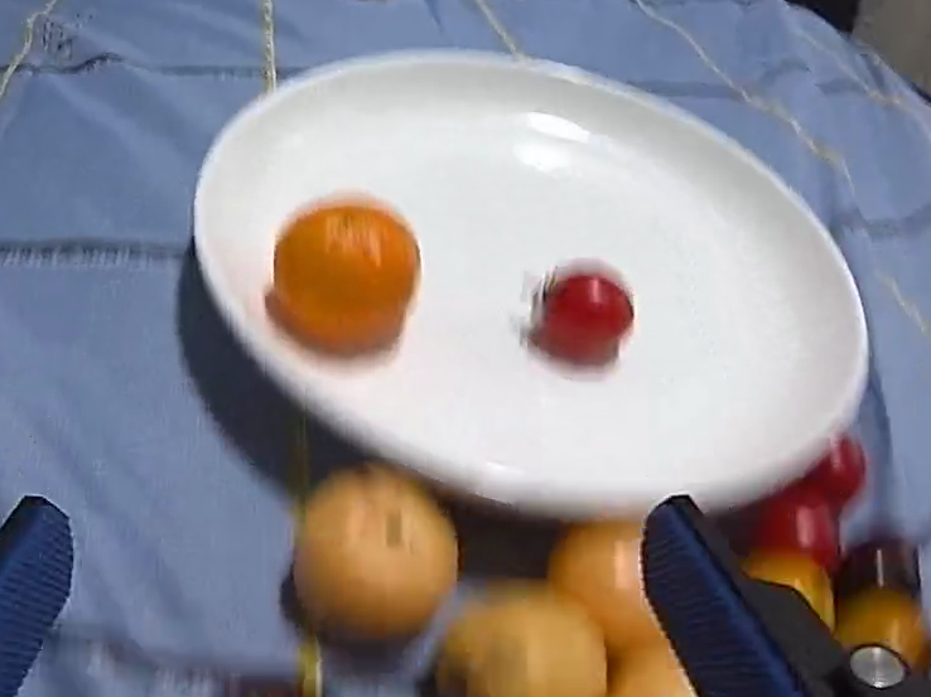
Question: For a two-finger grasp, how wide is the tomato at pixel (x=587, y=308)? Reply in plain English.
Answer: The width of the tomato at pixel (x=587, y=308) is 3.4 cm.

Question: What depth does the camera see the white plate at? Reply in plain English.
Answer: In camera coordinates, the white plate has a depth of 34.6 cm.

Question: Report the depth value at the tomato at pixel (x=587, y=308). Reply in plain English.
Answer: The camera is separated from the tomato at pixel (x=587, y=308) by 25.2 cm.

